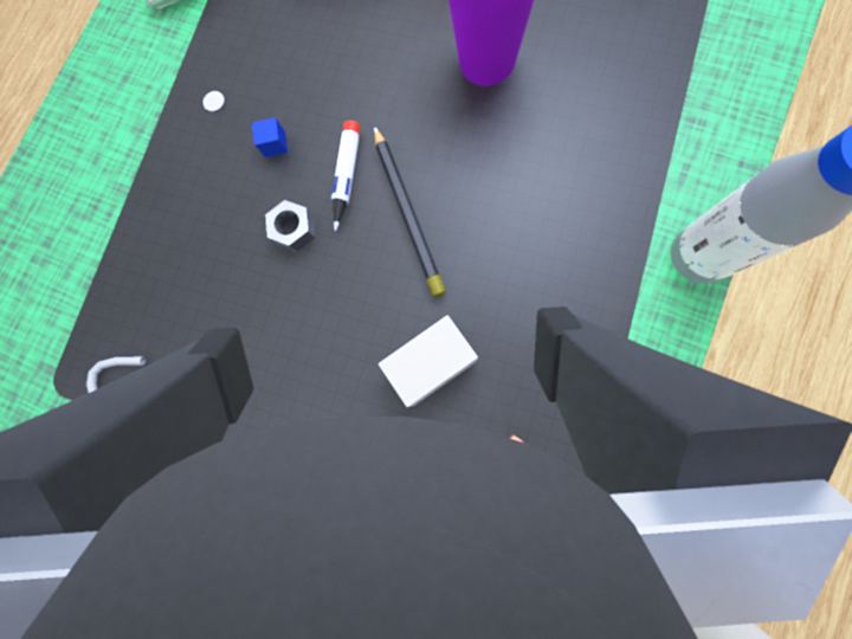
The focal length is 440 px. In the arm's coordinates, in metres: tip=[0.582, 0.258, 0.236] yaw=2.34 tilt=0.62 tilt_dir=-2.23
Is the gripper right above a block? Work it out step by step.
Block: at (428, 361)
Spot straight below the gripper: (437, 376)
Gap right in the image ~ -0.005 m
Gap up in the image ~ 0.009 m
Image right, in the arm's axes = (cos(yaw), sin(yaw)) = (cos(2.34), sin(2.34)) = (-0.696, 0.718)
Image up, in the arm's axes = (-sin(yaw), cos(yaw)) = (-0.718, -0.696)
Move = gap right * image right + gap up * image up = -0.005 * (-0.696, 0.718) + 0.009 * (-0.718, -0.696) = (-0.003, -0.010) m
New position = tip + move = (0.582, 0.258) + (-0.003, -0.010) = (0.579, 0.248) m
Length of the move = sqrt((-0.003)**2 + (-0.010)**2) = 0.010 m
Lined up (within 0.02 m)? 0.010 < 0.02, so yes
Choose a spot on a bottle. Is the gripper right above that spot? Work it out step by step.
Bottle: at (769, 213)
Spot straight below the gripper: (437, 376)
Gap right in the image ~ 0.179 m
Gap up in the image ~ 0.069 m
Image right, in the arm's axes = (cos(yaw), sin(yaw)) = (cos(2.34), sin(2.34)) = (-0.696, 0.718)
Image up, in the arm's axes = (-sin(yaw), cos(yaw)) = (-0.718, -0.696)
Move = gap right * image right + gap up * image up = 0.179 * (-0.696, 0.718) + 0.069 * (-0.718, -0.696) = (-0.174, 0.080) m
New position = tip + move = (0.582, 0.258) + (-0.174, 0.080) = (0.408, 0.338) m
Length of the move = sqrt((-0.174)**2 + 0.080**2) = 0.192 m
Lined up (within 0.02 m)? 0.192 >= 0.02, so no
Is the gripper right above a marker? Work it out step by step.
Marker: at (344, 169)
Spot straight below the gripper: (437, 376)
Gap right in the image ~ -0.064 m
Gap up in the image ~ 0.167 m
Image right, in the arm's axes = (cos(yaw), sin(yaw)) = (cos(2.34), sin(2.34)) = (-0.696, 0.718)
Image up, in the arm's axes = (-sin(yaw), cos(yaw)) = (-0.718, -0.696)
Move = gap right * image right + gap up * image up = -0.064 * (-0.696, 0.718) + 0.167 * (-0.718, -0.696) = (-0.075, -0.162) m
New position = tip + move = (0.582, 0.258) + (-0.075, -0.162) = (0.507, 0.096) m
Length of the move = sqrt((-0.075)**2 + (-0.162)**2) = 0.179 m
Lined up (within 0.02 m)? 0.179 >= 0.02, so no
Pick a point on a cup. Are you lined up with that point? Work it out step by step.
Cup: at (489, 37)
Spot straight below the gripper: (437, 376)
Gap right in the image ~ 0.052 m
Gap up in the image ~ 0.229 m
Image right, in the arm's axes = (cos(yaw), sin(yaw)) = (cos(2.34), sin(2.34)) = (-0.696, 0.718)
Image up, in the arm's axes = (-sin(yaw), cos(yaw)) = (-0.718, -0.696)
Move = gap right * image right + gap up * image up = 0.052 * (-0.696, 0.718) + 0.229 * (-0.718, -0.696) = (-0.201, -0.122) m
New position = tip + move = (0.582, 0.258) + (-0.201, -0.122) = (0.381, 0.136) m
Length of the move = sqrt((-0.201)**2 + (-0.122)**2) = 0.235 m
Lined up (within 0.02 m)? 0.235 >= 0.02, so no
